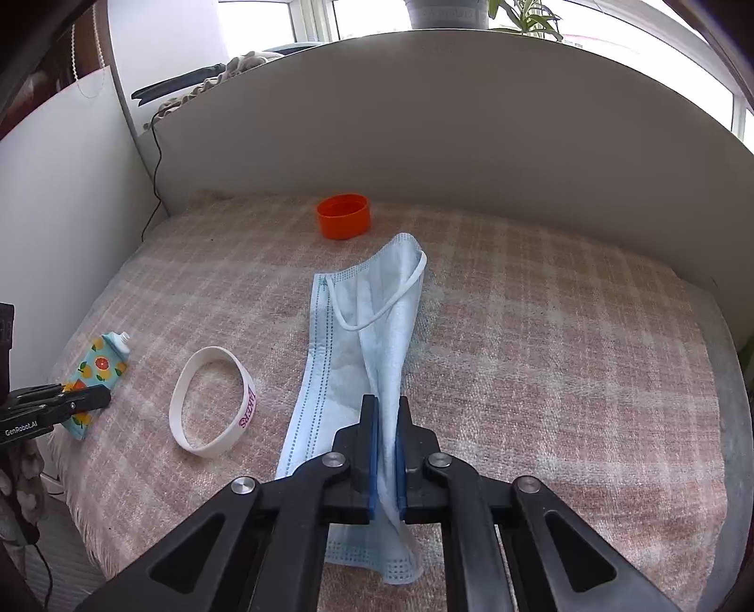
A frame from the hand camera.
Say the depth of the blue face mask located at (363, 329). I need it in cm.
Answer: 15.1 centimeters from the camera.
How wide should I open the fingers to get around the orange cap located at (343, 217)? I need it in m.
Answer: I'd say 0.047 meters.
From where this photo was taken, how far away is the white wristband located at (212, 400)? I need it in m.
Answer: It's 0.154 meters away.
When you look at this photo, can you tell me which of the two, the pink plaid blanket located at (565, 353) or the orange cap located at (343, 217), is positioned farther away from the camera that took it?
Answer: The orange cap, I'd say.
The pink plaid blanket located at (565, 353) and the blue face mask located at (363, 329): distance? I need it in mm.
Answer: About 123 millimeters, straight-line.
